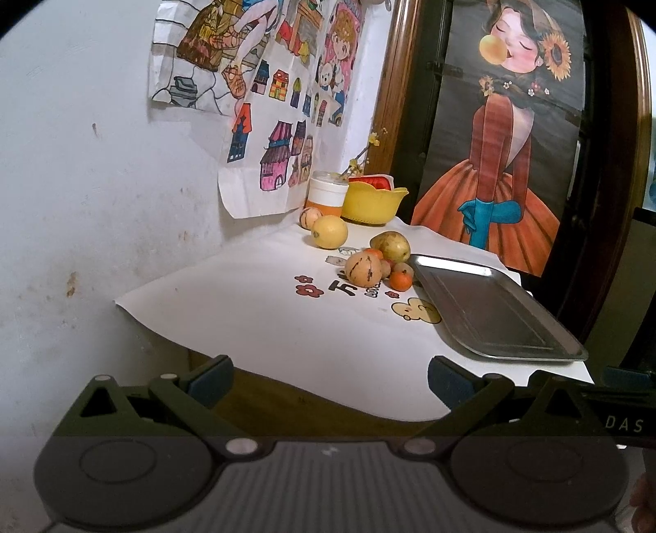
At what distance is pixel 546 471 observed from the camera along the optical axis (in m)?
0.041

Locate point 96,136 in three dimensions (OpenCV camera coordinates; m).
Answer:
(-0.172, -0.109, 0.154)

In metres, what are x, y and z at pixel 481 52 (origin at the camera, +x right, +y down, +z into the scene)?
(0.552, -0.849, 0.761)

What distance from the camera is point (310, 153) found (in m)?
0.577

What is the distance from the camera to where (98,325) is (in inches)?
8.06

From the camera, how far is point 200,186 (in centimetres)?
30.3

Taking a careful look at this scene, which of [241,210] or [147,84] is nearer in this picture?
[147,84]

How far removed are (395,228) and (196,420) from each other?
0.743 metres

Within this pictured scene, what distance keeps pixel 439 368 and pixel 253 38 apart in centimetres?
39.2

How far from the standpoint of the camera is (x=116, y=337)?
22.7 centimetres

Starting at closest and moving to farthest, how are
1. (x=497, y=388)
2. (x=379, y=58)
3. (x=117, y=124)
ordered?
(x=497, y=388) < (x=117, y=124) < (x=379, y=58)

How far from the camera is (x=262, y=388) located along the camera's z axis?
0.636ft

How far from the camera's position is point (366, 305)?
1.057 ft

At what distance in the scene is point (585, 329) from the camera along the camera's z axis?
78.2 cm

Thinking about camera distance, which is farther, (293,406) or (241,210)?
(241,210)

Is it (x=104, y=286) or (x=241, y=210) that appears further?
(x=241, y=210)

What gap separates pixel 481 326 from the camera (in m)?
0.329

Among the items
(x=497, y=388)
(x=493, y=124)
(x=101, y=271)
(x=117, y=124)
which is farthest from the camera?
(x=493, y=124)

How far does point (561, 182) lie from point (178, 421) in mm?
1288

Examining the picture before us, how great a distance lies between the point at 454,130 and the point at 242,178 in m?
0.865

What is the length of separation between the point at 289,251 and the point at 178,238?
180 millimetres

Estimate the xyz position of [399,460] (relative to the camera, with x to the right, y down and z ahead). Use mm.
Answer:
(14, 36, 54)

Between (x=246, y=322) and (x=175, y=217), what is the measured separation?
139 millimetres
